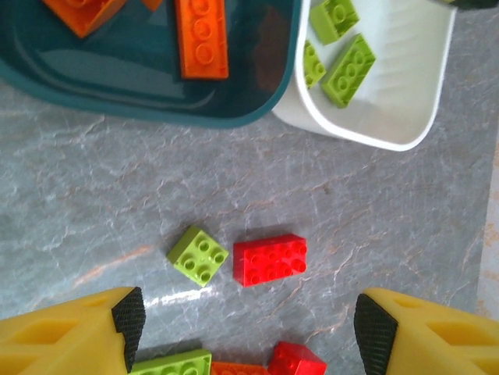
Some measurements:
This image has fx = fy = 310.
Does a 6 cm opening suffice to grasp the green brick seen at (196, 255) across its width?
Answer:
Yes.
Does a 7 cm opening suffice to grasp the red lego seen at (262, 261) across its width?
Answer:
Yes.
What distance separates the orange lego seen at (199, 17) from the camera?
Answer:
20.7 cm.
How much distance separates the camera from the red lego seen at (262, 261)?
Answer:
25.0 cm.
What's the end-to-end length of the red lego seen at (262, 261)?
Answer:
6.4 cm.
